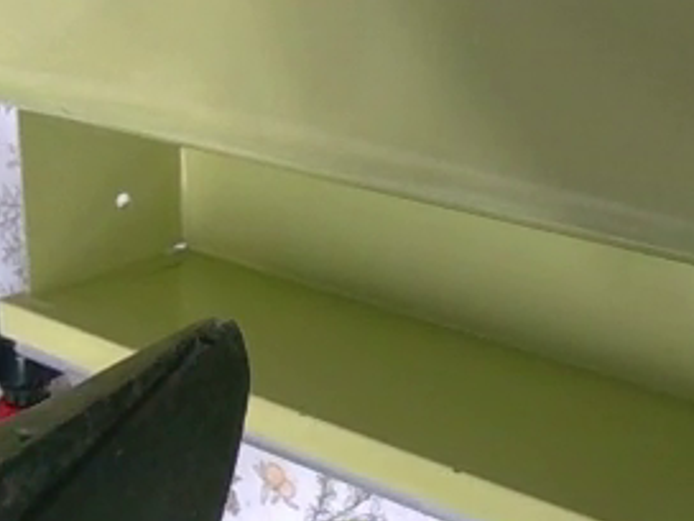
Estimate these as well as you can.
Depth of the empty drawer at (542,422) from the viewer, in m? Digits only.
0.244
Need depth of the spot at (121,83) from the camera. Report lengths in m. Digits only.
0.196
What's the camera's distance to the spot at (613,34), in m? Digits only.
0.132
